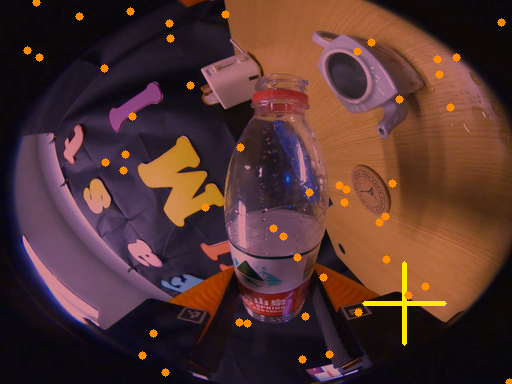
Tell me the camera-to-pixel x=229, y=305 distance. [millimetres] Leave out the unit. 91
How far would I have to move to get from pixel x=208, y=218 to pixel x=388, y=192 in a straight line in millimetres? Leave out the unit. 693
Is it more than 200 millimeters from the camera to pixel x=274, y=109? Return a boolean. false
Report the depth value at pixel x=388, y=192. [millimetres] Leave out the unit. 194
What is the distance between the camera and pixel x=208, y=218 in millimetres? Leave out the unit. 739
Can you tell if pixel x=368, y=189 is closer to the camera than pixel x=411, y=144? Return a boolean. false
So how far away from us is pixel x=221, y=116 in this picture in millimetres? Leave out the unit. 598
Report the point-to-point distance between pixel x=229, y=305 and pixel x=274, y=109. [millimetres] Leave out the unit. 139
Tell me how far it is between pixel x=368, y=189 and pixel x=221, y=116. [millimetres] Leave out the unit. 583
